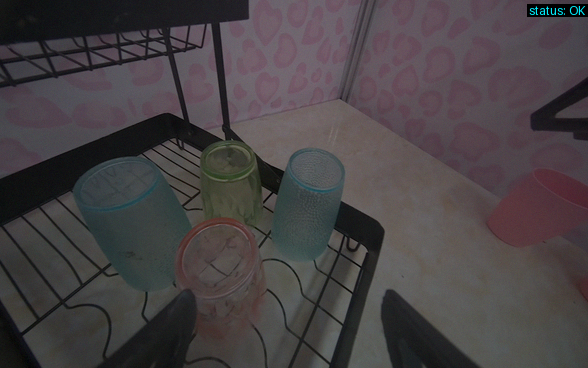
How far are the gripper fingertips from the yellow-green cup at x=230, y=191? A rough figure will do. It's 150 mm.
